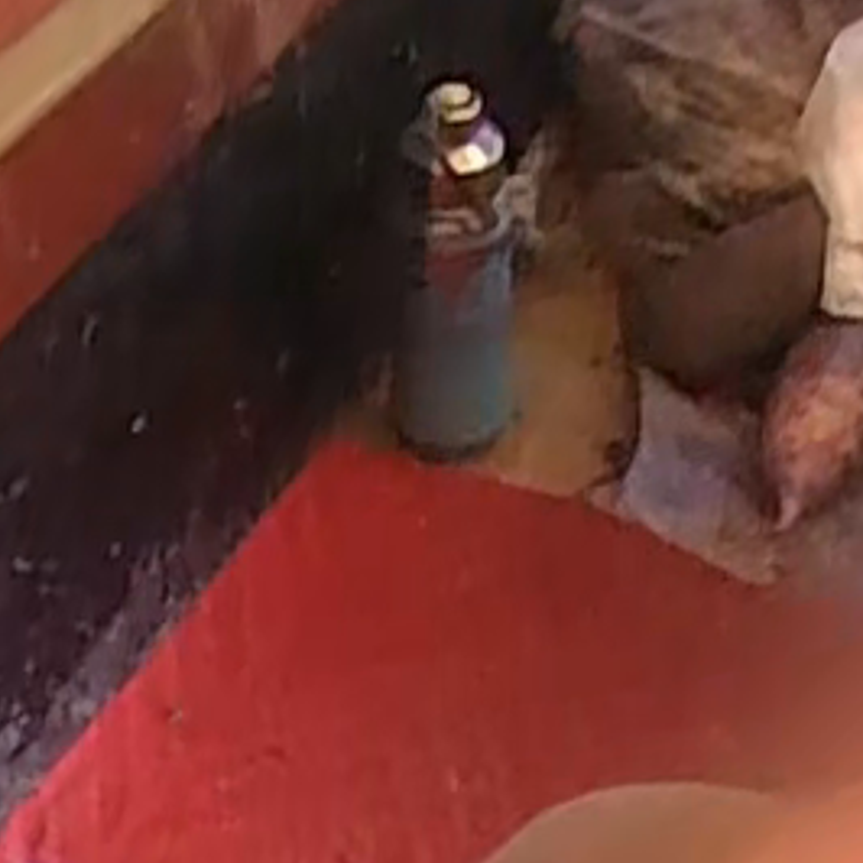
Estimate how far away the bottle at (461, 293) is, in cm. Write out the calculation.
Edges: (456, 80), (451, 460)
True span ≈ 22.2 cm
Apparent span = √((456 - 451)² + (460 - 80)²) = 380 px
Focal length ≈ 1920 px
Distance = focal length · true span / apparent span = 1920 · 22.2 / 380 = 112.2 cm
